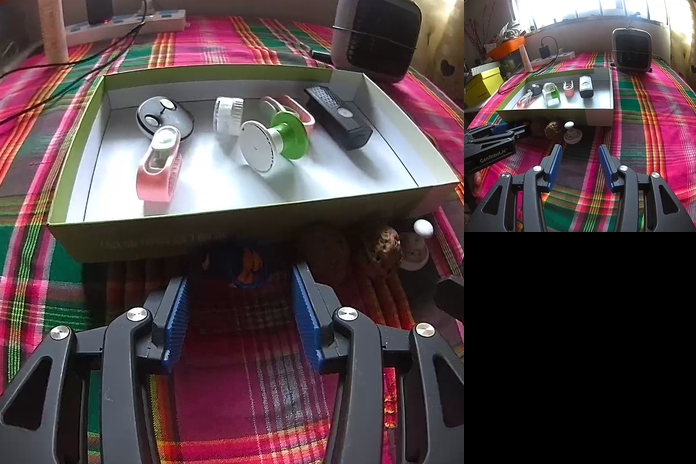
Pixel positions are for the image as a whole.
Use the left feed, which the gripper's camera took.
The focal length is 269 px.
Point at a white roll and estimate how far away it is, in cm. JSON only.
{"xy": [227, 113], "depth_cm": 17.2}
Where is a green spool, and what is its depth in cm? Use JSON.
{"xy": [276, 140], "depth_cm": 15.7}
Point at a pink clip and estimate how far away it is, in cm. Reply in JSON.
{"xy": [159, 168], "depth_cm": 14.2}
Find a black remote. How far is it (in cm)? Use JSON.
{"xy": [340, 116], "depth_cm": 18.8}
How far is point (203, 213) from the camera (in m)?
0.104
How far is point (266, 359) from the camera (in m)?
0.102
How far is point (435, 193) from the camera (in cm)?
14.0
